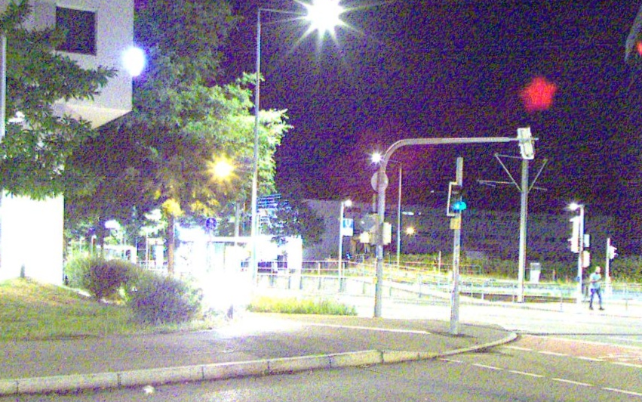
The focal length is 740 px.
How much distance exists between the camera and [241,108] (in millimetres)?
32771

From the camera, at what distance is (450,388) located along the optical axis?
8.44 meters

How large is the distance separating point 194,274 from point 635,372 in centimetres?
711

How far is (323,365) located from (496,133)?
57.4ft

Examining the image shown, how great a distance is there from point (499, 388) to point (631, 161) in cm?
7578

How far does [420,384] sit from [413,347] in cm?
288

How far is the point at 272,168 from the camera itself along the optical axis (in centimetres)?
3335

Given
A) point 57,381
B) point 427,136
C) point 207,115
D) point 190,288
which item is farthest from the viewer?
point 207,115

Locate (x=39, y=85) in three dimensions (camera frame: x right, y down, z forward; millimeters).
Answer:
(-5389, -2127, 13787)

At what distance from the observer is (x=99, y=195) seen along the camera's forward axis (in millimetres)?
40353

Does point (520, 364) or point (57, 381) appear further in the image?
point (520, 364)

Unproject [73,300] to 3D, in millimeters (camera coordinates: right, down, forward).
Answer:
(-5361, 2044, 15453)

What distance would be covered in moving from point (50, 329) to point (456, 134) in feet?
56.4

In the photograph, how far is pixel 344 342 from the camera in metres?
10.7

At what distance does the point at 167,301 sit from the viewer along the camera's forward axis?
1204 cm

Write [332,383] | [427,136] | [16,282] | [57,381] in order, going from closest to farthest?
[57,381]
[332,383]
[16,282]
[427,136]

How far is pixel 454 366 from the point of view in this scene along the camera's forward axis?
1026 cm

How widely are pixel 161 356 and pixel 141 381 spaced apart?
90 cm

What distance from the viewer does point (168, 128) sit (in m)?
31.1

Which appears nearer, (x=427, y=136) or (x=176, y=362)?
(x=176, y=362)

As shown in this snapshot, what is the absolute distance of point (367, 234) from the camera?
23.0m

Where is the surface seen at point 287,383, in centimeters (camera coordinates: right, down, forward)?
(-39, 193, 809)

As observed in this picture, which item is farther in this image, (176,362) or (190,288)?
(190,288)
